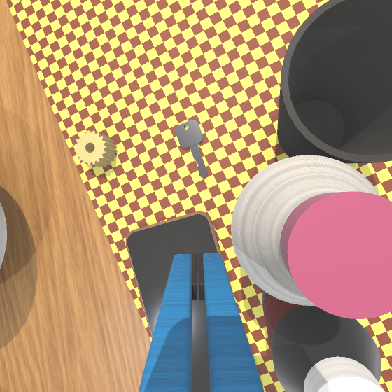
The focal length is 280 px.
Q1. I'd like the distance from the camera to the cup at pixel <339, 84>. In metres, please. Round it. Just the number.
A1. 0.18

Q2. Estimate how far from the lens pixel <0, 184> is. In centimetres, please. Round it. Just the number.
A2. 26

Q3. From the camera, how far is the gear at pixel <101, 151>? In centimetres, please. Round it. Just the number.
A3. 22

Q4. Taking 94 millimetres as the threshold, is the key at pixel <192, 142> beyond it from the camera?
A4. Yes

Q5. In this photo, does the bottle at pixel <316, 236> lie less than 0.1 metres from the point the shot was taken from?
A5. Yes

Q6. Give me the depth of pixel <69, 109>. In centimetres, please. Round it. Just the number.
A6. 25

